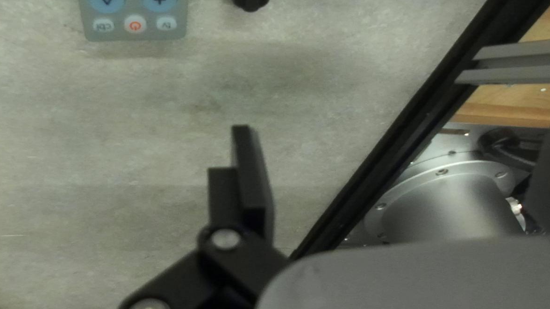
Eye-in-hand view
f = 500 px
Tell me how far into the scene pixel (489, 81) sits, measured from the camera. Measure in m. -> It's 0.289 m away.
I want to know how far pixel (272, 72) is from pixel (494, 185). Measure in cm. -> Estimated: 23.6 cm.
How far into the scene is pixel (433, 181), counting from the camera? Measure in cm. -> Looks like 41.2 cm.
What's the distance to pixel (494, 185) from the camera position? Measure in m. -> About 0.430 m.
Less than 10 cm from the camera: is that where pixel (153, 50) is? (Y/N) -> N.
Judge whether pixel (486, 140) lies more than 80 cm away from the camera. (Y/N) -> N.
